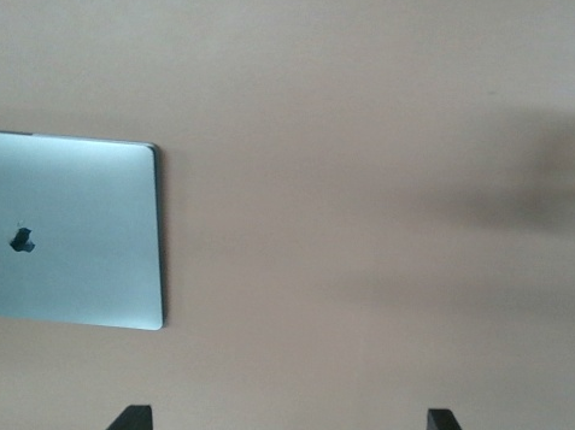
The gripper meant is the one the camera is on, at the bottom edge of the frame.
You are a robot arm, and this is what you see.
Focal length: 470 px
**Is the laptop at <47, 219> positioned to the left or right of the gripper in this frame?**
left

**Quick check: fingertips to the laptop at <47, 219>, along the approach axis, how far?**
34.1 centimeters

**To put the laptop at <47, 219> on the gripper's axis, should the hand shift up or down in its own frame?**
up

